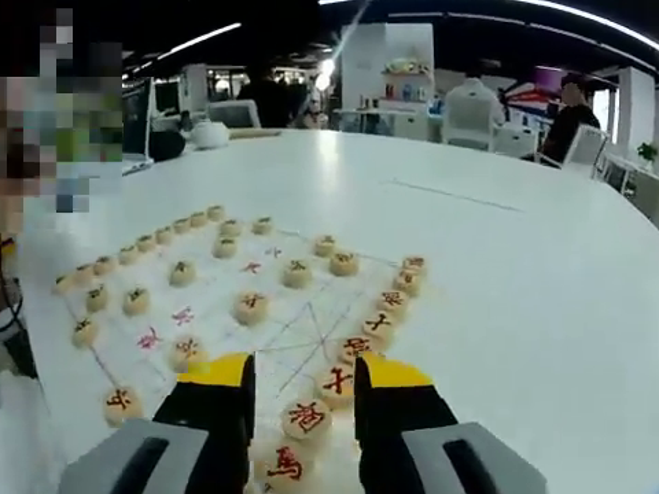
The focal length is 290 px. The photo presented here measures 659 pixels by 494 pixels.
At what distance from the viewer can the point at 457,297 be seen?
24.4 centimetres

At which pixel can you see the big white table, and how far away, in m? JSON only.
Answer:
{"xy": [545, 288], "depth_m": 0.242}

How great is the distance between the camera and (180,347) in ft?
0.564

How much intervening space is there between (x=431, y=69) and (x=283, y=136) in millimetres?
3413

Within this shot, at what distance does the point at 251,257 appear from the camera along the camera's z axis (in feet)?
0.979

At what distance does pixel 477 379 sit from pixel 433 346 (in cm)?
4.3

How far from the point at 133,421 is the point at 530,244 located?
0.420m

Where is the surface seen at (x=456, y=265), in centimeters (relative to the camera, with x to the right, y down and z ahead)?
(13.6, 2.2, 28.9)

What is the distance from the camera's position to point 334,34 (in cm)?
427.3

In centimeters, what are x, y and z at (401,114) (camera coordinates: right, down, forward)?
(86.2, -150.8, 303.2)

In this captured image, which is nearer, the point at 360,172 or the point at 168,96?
the point at 360,172

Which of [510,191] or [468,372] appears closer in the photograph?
[468,372]

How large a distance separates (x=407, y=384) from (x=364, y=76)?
210.53 inches

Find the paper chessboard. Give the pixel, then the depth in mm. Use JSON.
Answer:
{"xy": [271, 303], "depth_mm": 237}

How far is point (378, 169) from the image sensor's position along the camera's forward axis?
2.033ft

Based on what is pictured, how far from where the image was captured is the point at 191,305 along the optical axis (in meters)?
0.227

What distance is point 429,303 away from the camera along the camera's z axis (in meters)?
0.238

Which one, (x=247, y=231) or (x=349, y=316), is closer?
(x=349, y=316)

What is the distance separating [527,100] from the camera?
394.7cm
